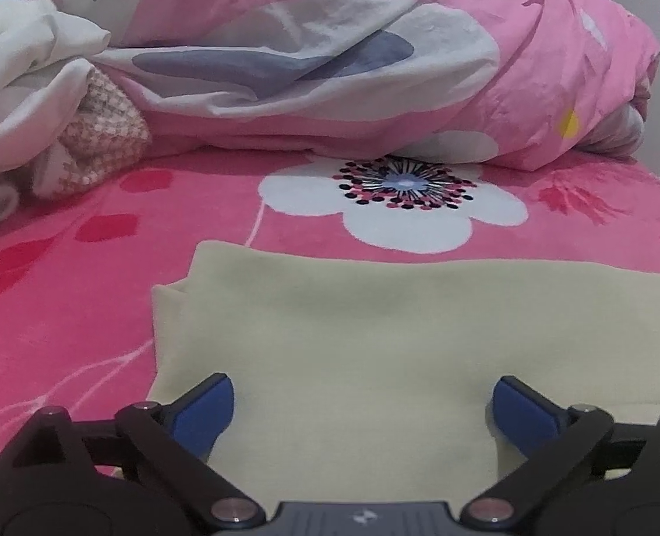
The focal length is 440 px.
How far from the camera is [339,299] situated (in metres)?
0.171

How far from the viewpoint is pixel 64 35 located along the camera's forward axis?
0.237 metres

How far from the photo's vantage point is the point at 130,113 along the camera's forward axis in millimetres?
340

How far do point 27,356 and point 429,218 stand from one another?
0.292 meters

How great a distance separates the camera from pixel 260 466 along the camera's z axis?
120 millimetres

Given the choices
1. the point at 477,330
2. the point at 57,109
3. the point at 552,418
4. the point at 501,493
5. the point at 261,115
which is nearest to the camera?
the point at 501,493

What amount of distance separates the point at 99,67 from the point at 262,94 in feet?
0.564

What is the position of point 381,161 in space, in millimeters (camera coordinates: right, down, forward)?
(52, -109, 434)

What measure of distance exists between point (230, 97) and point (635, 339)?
0.337 meters

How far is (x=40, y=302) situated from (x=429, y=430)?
205 millimetres

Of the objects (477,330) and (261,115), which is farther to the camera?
(261,115)

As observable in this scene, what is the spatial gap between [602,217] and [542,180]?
9.0 cm

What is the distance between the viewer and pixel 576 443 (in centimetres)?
7.4

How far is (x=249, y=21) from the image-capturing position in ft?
1.065

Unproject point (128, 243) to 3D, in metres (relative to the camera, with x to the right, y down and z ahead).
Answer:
(-0.131, -0.017, 0.261)

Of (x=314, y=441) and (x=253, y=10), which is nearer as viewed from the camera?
(x=314, y=441)

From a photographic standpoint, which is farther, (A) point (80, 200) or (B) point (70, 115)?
(A) point (80, 200)

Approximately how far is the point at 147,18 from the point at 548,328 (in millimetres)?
407

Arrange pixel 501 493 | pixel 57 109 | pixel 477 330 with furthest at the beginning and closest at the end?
pixel 57 109, pixel 477 330, pixel 501 493

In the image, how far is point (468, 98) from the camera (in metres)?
0.368

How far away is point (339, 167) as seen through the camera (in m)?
0.409

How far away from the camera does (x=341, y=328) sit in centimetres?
16.5

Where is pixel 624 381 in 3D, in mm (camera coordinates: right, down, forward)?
(113, 43, 136)
